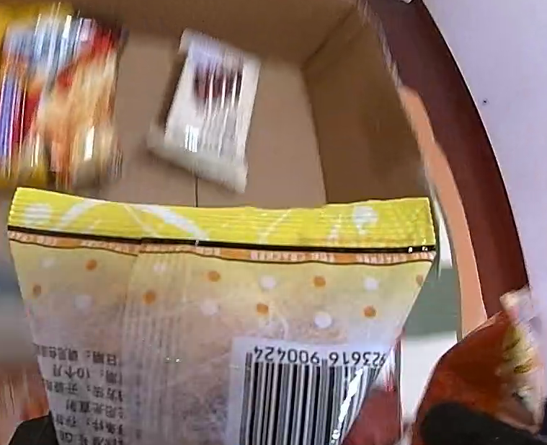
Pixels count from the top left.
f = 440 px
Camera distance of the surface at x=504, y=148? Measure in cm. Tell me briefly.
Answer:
It's 188.8 cm away.
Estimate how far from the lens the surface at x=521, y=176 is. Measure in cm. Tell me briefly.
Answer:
About 181.7 cm from the camera.
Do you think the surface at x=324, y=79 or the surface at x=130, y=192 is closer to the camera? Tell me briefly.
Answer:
The surface at x=130, y=192 is in front.
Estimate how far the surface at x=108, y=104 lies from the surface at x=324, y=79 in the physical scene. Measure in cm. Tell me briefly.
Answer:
That's roughly 22.6 cm.
